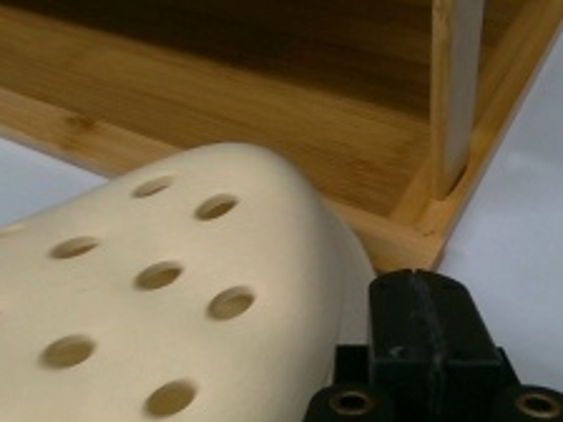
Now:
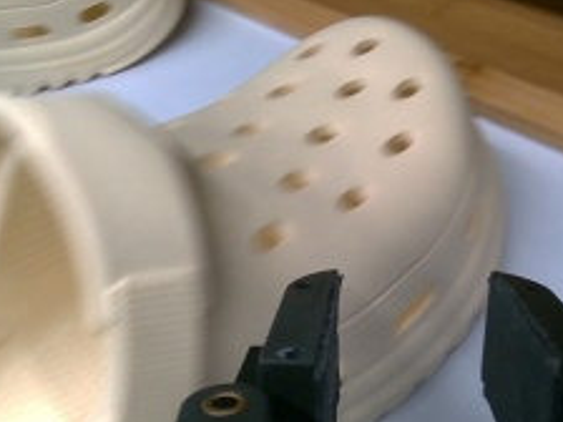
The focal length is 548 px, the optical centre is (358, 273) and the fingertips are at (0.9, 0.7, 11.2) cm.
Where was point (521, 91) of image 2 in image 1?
[126, 142]
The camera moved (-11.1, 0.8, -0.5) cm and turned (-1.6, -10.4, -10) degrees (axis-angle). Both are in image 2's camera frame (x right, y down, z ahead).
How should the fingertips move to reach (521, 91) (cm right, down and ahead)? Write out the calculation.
Match in image 1: (126, 142)
Lens distortion: small
With the camera's turn undone = (126, 142) rotated by (1.6, 10.4, 10) degrees = (260, 105)
Parallax in x = 260 - 521 = -261 px
Pixels from centre = 260 - 358 = -98 px
Depth = (focal length × move right - pixels from centre × move ahead) / parallax = (548 × (-11.1) - (-98) × (-0.5)) / (-261) = (-6082.8 - 49) / (-261) = -6131.8 / (-261) = 23.5 cm
Right of the camera = (x - centre x) × depth / focal length = (521 - 358) × 23.5 / 548 = 7.0 cm
Down from the camera = (y - centre y) × depth / focal length = (91 - 273) × 23.5 / 548 = -7.8 cm
From the fingertips = (right, down, depth) - fingertips = (7.0, -7.8, 23.5) - (0.9, 0.7, 11.2) = (6.1, -8.5, 12.3) cm
Is that point where the fingertips would close? no
